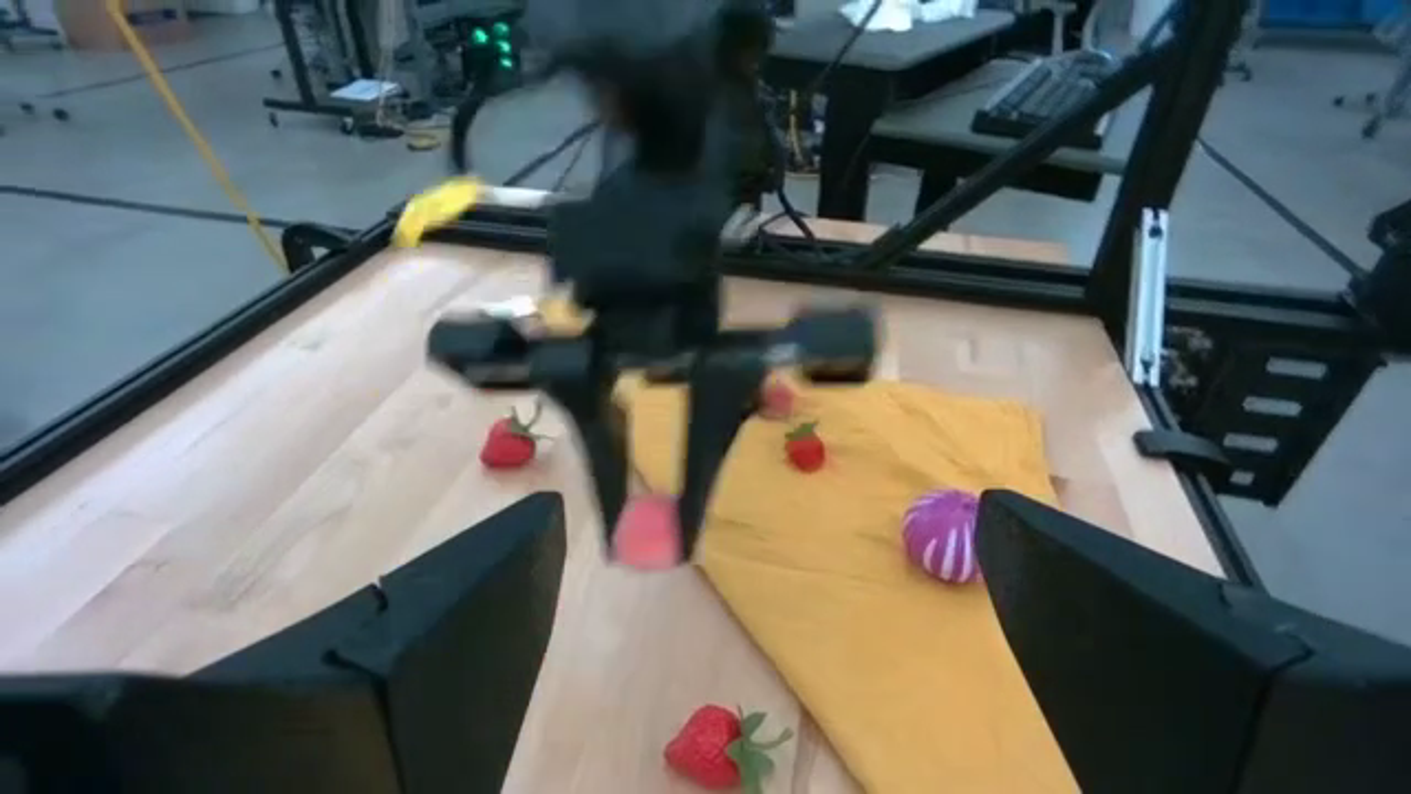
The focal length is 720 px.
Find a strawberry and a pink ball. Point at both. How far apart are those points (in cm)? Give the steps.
Strawberry: pixel (717, 757), depth: about 29.1 cm
Pink ball: pixel (938, 526), depth: about 38.4 cm
Offset across the image: about 14.3 cm
Depth offset = 38.4 - 29.1 = 9.3 cm
Total distance = sqrt(offset across the image^2 + depth offset^2) = sqrt(14.3^2 + 9.3^2) = 17.1 cm
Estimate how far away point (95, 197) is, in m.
2.974
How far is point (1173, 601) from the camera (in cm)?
6.9
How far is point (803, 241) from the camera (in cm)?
73.5
